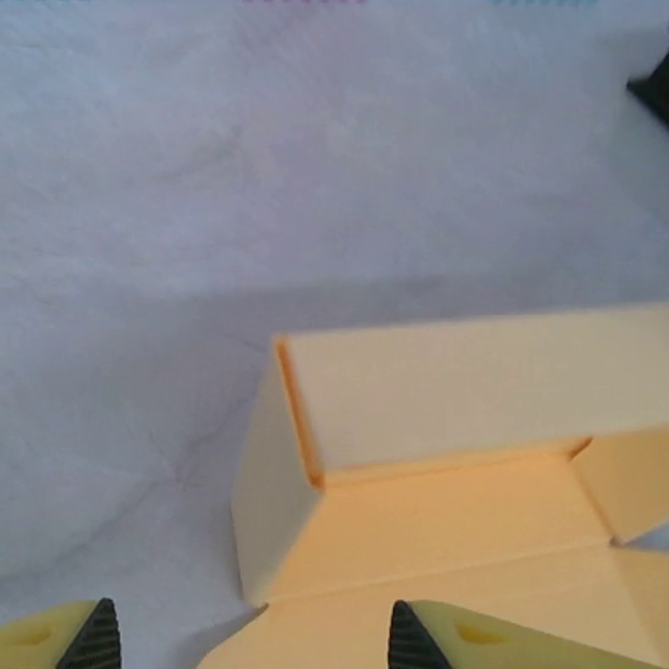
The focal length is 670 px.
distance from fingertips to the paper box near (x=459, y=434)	0.086 m
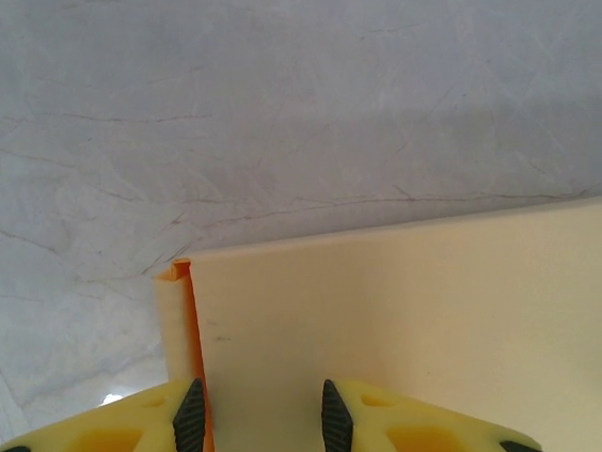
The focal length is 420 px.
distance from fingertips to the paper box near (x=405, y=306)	0.039 m
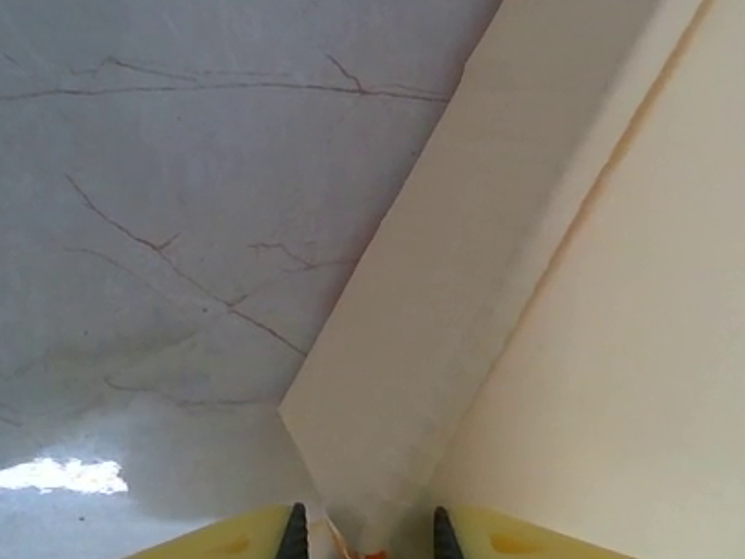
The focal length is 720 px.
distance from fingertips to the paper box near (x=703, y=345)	0.055 m
